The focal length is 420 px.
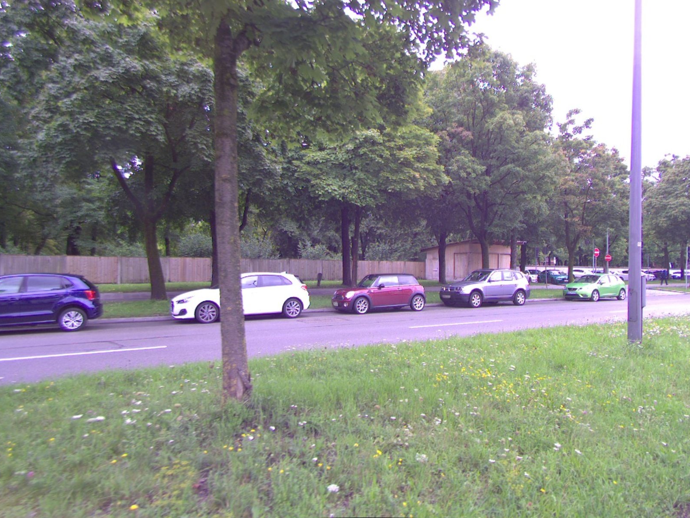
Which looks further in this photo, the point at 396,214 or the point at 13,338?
the point at 396,214

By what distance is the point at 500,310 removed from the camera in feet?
48.0

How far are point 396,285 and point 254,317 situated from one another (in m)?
5.36

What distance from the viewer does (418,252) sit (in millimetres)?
47704

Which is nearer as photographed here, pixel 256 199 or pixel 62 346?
pixel 62 346

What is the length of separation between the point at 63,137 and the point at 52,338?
6.04m

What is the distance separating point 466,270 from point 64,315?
1283 inches

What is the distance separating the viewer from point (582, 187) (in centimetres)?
2612

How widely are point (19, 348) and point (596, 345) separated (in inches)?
398

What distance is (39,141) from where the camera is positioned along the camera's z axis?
11653 mm

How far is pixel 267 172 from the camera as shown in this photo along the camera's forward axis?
45.9 feet

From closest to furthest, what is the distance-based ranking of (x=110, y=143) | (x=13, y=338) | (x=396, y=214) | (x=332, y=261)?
1. (x=13, y=338)
2. (x=110, y=143)
3. (x=396, y=214)
4. (x=332, y=261)

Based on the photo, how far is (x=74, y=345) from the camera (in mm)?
8589

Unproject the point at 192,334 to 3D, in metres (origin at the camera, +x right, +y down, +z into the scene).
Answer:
(-3.38, 1.61, 9.67)

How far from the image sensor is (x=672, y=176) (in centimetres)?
3371

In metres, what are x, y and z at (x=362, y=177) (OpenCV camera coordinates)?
(0.71, -3.05, 16.61)

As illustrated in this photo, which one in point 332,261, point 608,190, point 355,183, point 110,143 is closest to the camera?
point 110,143

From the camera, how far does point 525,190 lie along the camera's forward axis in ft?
66.0

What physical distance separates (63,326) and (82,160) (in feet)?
15.7

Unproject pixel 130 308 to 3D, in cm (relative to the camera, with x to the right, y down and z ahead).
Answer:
(-695, 154, 1423)

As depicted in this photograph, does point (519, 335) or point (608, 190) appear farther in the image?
point (608, 190)

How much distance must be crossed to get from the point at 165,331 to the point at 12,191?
36.1 m

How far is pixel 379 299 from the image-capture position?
51.2ft
